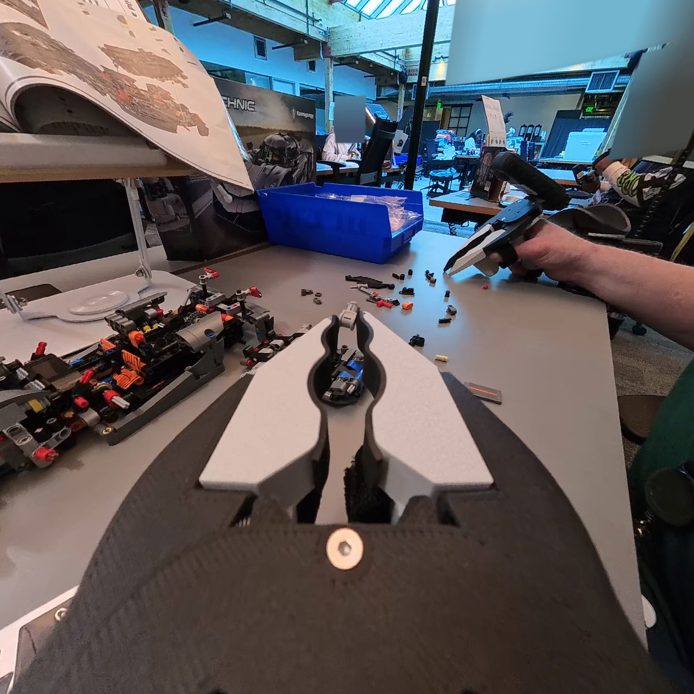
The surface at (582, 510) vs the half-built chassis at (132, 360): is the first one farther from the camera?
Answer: No
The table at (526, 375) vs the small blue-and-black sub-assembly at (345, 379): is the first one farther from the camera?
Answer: Yes
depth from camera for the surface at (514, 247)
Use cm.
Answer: 45.4
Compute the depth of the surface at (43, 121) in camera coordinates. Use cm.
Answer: 25.0
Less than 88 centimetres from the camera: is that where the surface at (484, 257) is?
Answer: Yes
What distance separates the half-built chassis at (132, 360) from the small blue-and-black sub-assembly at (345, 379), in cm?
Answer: 17.8
